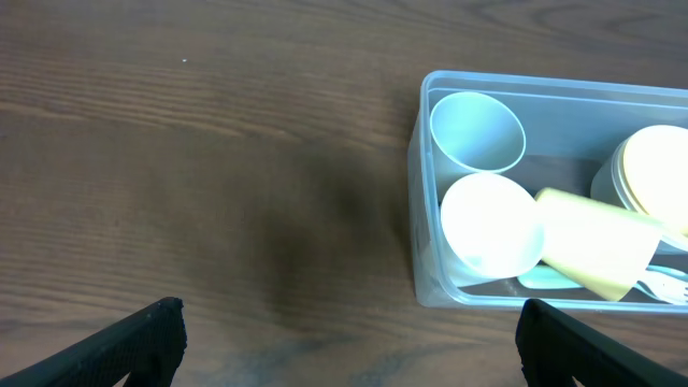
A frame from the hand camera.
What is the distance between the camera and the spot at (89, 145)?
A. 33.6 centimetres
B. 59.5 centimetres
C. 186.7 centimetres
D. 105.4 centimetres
A.
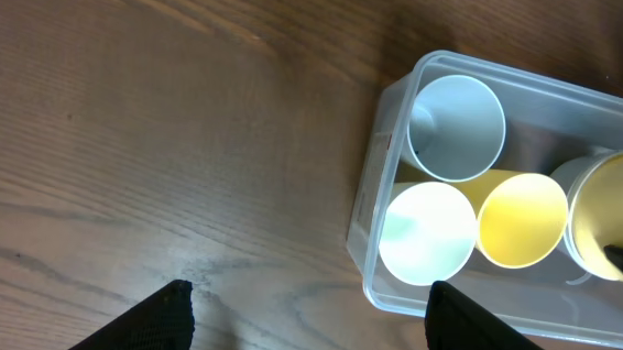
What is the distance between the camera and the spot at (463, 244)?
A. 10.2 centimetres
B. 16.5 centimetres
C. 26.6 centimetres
C.
